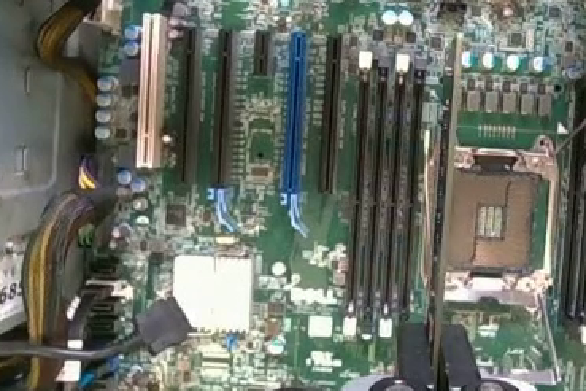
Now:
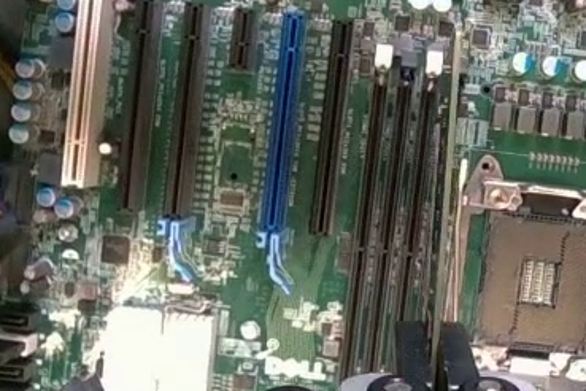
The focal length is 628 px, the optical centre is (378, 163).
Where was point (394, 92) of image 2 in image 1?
[375, 86]
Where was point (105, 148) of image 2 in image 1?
[166, 138]
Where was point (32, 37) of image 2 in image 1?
[107, 60]
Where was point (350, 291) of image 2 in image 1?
[350, 235]
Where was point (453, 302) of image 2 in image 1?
[427, 239]
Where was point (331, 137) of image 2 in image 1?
[330, 122]
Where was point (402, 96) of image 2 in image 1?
[381, 88]
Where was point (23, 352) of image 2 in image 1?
[112, 292]
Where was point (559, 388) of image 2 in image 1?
[509, 299]
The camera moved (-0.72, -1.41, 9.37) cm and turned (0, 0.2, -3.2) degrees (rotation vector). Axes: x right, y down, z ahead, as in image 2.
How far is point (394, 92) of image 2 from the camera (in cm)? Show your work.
Same point in image 1: (375, 86)
Lens distortion: small
Without the rotation = (375, 86) rotated by (0, -0.2, 3.2) degrees = (377, 86)
Disparity in x = 377 − 394 = -17 px
Pixels from centre = 377 − 378 = -1 px
Depth = (focal length × move right − pixels from centre × move ahead) / disparity = (628 × (-0.72) − (-1) × 9.37) / (-17) = (-452.16 − (-9.37)) / (-17) = -442.79 / (-17) = 26.0 cm
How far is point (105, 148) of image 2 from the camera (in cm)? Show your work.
Same point in image 1: (166, 138)
Lens distortion: small
Without the rotation = (166, 138) rotated by (0, -0.2, 3.2) degrees = (165, 126)
Disparity in x = 165 − 105 = 60 px
Pixels from centre = 165 − 378 = -213 px
Depth = (focal length × move right − pixels from centre × move ahead) / disparity = (628 × (-0.72) − (-213) × 9.37) / 60 = (-452.16 − (-1995.81)) / 60 = 1543.65 / 60 = 25.7 cm
